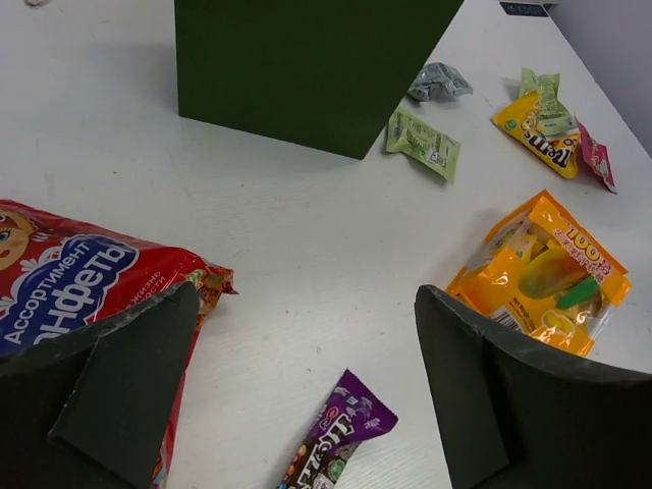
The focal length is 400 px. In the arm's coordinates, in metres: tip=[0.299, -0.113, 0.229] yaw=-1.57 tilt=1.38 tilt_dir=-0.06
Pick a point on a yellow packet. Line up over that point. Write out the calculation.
Yellow packet: at (540, 275)
Going straight down, the gripper lands at: (236, 383)
Offset right in the image ≈ 0.271 m
Offset up in the image ≈ 0.104 m
Image right, in the arm's axes = (cos(yaw), sin(yaw)) = (cos(-1.57), sin(-1.57)) = (0.001, -1.000)
Image up, in the arm's axes = (-sin(yaw), cos(yaw)) = (1.000, 0.001)
Move = offset right * image right + offset up * image up = 0.271 * (0.001, -1.000) + 0.104 * (1.000, 0.001) = (0.104, -0.271) m
Goal = tip + move = (0.299, -0.113) + (0.104, -0.271) = (0.403, -0.384) m
Length of the move = sqrt(0.104^2 + (-0.271)^2) = 0.290 m
Already lined up (within 0.02 m)? 0.290 >= 0.02, so no
